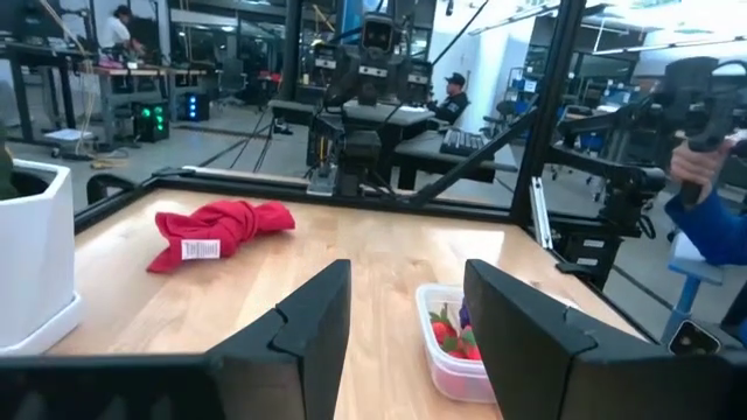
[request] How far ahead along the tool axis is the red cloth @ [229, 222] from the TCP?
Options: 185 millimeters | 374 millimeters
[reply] 374 millimeters
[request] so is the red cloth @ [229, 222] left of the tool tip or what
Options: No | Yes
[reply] Yes
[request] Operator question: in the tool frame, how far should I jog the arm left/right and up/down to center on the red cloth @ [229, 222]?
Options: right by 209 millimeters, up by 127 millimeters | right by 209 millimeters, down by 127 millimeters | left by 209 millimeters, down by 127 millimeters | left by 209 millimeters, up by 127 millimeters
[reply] left by 209 millimeters, down by 127 millimeters
